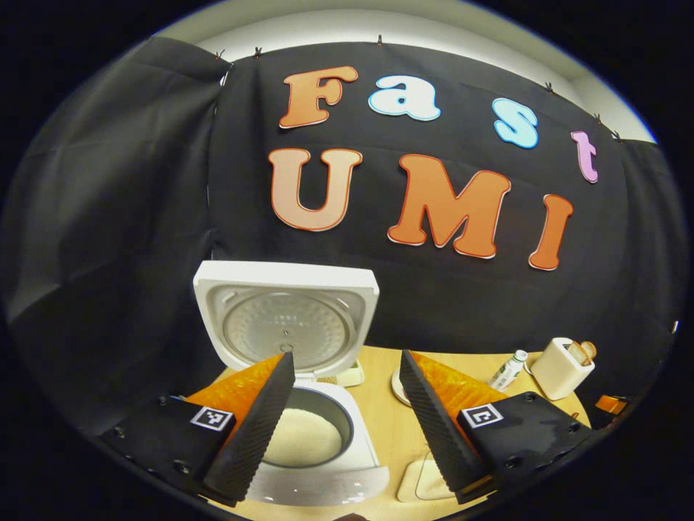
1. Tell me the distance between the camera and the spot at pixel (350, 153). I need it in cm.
66.6
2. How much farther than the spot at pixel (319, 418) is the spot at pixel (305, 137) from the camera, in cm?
33.1
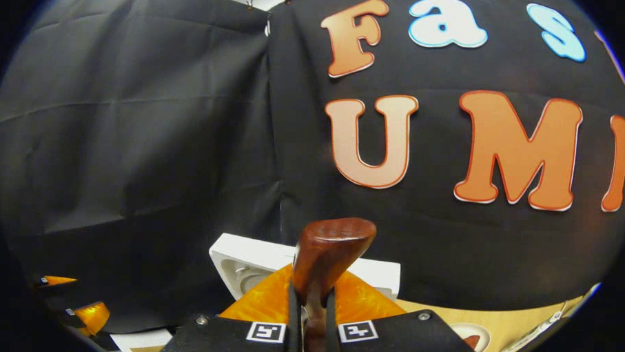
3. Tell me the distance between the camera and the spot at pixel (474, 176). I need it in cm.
46.3
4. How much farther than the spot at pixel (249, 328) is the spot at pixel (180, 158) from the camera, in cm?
61.4
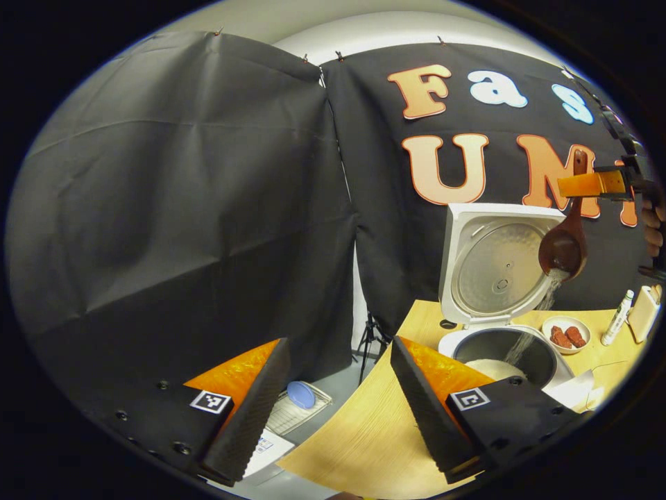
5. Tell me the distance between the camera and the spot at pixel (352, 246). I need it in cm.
103.3
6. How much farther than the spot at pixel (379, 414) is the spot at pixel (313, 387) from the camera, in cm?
64.2
